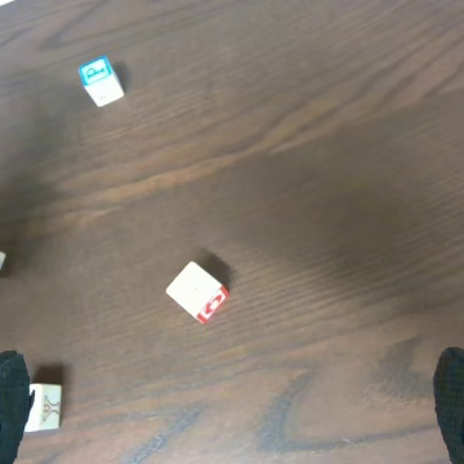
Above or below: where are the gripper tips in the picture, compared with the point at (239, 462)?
above
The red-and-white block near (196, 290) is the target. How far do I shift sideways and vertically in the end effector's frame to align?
left: 0.9 inches, then down: 3.6 inches
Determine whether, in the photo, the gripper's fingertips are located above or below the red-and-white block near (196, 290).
below
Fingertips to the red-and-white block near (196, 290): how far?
8.1 inches
